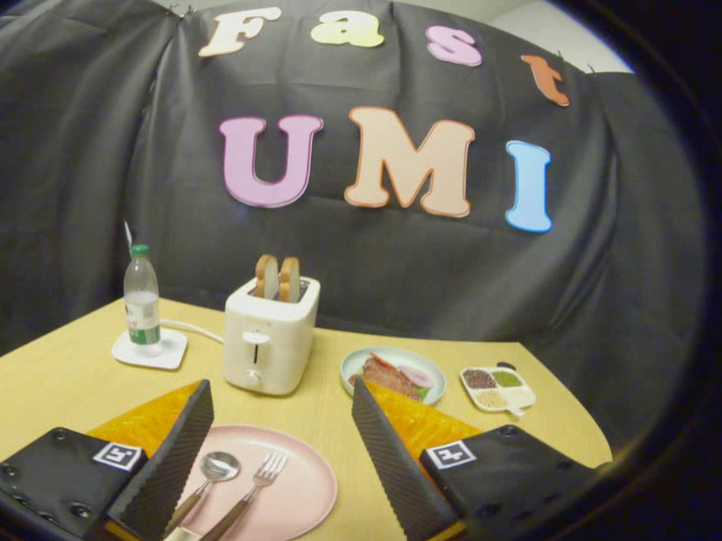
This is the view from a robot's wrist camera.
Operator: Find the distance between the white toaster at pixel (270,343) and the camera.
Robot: 386 mm.
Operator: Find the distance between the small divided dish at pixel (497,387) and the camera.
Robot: 500 mm.
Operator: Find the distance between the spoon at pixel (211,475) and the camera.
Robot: 210 mm.
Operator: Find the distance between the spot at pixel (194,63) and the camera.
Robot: 617 mm.
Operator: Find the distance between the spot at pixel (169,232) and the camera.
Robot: 753 mm.
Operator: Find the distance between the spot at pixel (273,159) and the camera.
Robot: 720 mm.
